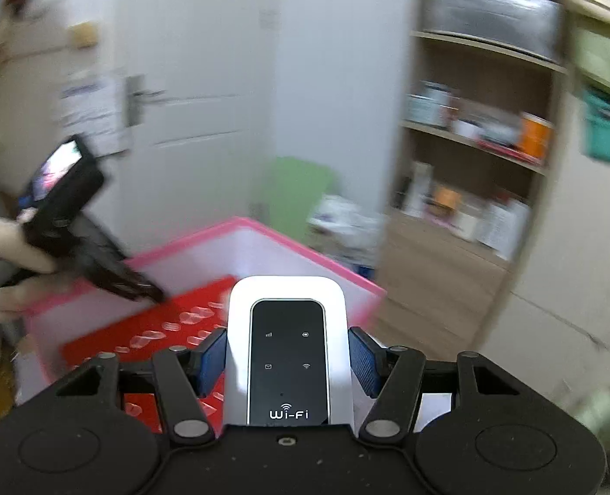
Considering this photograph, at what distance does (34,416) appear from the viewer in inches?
1.73

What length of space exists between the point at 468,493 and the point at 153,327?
1.161ft

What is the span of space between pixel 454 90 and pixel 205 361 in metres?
1.236

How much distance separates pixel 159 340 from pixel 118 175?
1075 mm

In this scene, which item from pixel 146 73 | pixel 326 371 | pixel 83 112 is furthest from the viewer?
pixel 146 73

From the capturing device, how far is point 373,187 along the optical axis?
1457 millimetres

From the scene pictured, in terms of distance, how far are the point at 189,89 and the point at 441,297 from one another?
1.300 metres

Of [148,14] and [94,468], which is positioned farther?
[148,14]

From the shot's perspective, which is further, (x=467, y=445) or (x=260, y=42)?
(x=260, y=42)

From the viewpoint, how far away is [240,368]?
0.112m

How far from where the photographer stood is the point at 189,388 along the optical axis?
0.069m

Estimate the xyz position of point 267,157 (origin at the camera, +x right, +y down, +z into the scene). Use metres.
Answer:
(-0.210, -0.516, 1.789)

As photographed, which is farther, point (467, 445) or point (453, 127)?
point (453, 127)

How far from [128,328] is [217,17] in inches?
56.17

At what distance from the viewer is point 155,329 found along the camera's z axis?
32.7 centimetres

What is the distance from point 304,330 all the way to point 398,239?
1.002 m

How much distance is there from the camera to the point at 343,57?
1.300 metres

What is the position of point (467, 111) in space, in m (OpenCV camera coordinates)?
(0.594, -0.496, 0.999)

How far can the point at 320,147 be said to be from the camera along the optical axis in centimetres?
157.8

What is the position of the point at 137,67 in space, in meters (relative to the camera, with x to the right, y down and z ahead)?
(-0.635, -0.714, 0.994)

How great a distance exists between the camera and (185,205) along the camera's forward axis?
1.467 m

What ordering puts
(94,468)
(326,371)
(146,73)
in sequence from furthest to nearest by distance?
(146,73) > (326,371) > (94,468)

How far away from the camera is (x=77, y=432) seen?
0.044 meters
